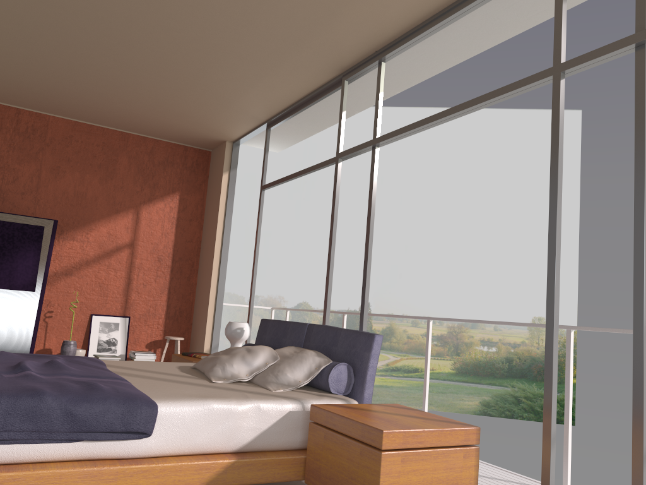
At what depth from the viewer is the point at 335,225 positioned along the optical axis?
476 centimetres

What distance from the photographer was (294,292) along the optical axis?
24048 millimetres

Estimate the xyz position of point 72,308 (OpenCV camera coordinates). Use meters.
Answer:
(-3.00, 0.79, 6.69)

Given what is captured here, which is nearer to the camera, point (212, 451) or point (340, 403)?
point (212, 451)

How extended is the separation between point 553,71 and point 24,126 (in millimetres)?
5973

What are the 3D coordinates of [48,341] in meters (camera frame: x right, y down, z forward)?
(-3.21, 1.15, 6.54)

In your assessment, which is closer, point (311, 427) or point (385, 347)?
point (311, 427)

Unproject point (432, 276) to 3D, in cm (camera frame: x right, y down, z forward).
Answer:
(454, 143, 2321)

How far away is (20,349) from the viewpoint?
19.6ft

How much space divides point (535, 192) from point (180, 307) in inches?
755

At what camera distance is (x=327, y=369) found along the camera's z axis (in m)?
3.33

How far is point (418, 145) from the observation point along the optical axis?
24095 mm

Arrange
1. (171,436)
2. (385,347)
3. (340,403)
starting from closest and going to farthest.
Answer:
(171,436), (340,403), (385,347)

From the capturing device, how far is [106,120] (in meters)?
6.80

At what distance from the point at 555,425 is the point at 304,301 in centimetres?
2138

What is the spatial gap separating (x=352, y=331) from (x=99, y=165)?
479 centimetres

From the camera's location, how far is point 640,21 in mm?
2611

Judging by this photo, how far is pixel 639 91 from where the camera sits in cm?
257

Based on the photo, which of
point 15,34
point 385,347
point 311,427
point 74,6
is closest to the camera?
point 311,427

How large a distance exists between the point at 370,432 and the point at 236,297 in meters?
22.4

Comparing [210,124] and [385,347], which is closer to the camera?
[210,124]

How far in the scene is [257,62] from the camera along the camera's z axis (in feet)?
16.0

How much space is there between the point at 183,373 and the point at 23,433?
1.45m
